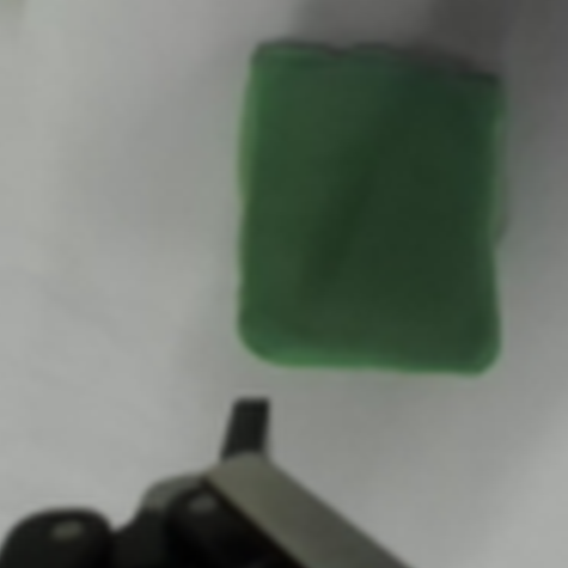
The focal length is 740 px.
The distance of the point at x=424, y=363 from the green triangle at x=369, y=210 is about 4.7 cm.
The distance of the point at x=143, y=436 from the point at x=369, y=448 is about 9.2 cm.
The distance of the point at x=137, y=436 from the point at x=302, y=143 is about 14.8 cm.
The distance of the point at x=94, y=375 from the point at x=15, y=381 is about 3.2 cm.
